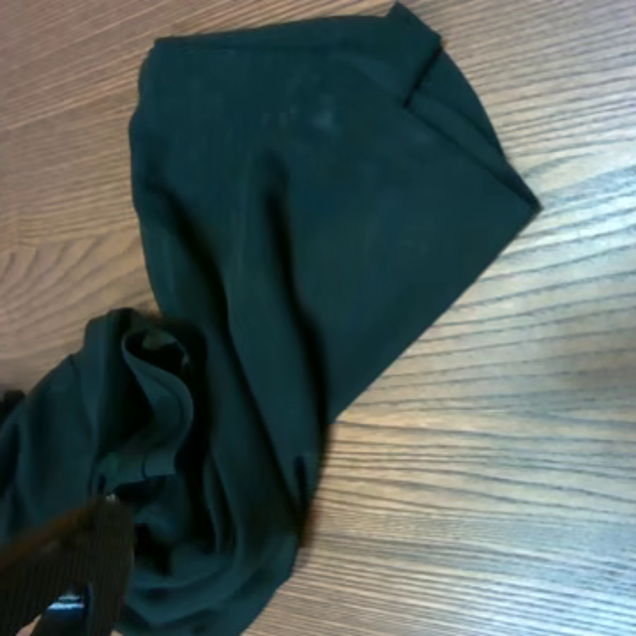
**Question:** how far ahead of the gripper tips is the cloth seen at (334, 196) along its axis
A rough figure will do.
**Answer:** About 0.23 metres along the axis.

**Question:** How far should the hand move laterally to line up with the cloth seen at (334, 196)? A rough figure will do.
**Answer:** Something like 0.03 metres left.

